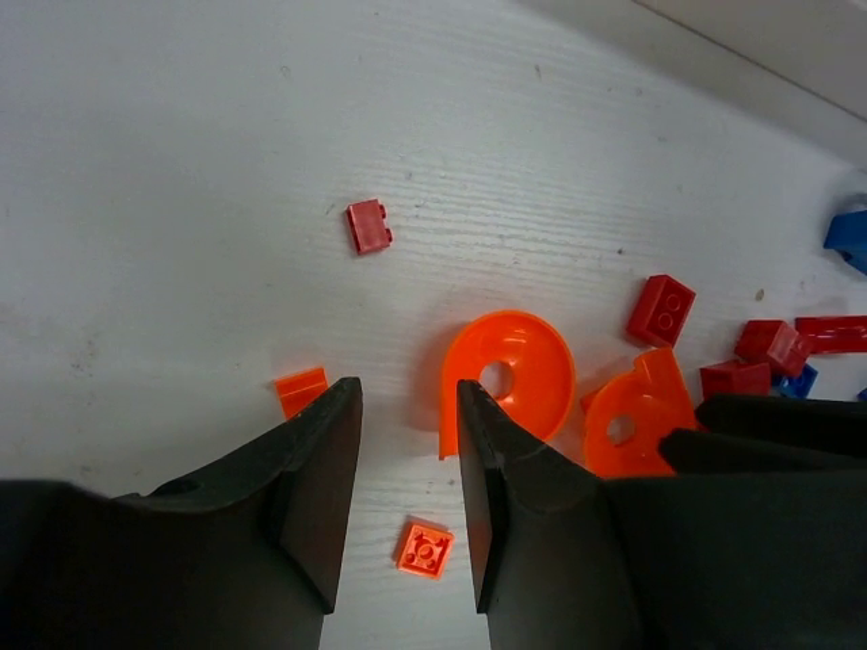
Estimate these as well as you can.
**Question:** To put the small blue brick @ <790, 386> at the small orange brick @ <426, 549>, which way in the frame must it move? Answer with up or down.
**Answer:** down

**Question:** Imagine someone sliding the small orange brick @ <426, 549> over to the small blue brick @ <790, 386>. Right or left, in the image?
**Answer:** right

